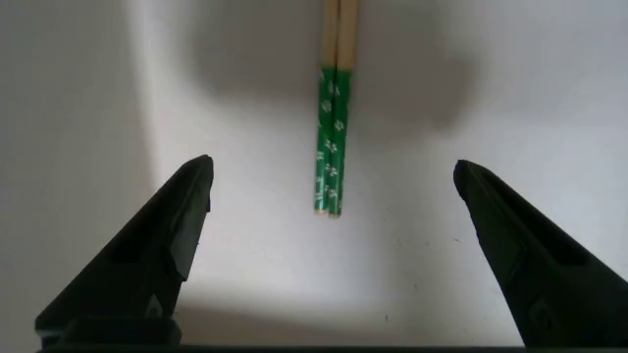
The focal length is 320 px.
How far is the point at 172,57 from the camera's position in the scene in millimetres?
153

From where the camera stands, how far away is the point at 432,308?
0.671 feet

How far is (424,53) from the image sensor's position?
13.8cm

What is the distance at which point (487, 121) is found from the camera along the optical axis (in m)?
0.147

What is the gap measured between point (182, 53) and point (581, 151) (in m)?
0.191

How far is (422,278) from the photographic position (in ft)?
0.639

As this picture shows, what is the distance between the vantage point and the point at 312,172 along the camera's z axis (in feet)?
0.562

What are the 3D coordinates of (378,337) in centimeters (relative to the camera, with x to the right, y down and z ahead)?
(4.5, 11.2, 22.2)

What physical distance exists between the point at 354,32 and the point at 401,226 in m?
0.103

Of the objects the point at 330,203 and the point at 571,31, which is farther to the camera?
the point at 330,203

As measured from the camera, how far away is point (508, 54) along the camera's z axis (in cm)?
13.3

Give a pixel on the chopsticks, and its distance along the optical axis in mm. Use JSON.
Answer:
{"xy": [334, 127], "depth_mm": 156}

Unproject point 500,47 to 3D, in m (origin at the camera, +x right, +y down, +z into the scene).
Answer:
(0.077, -0.053, 0.133)

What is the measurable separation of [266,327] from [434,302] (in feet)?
0.393

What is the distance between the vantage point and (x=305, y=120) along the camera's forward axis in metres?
0.159

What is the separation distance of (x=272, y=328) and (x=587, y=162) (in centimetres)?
21.6
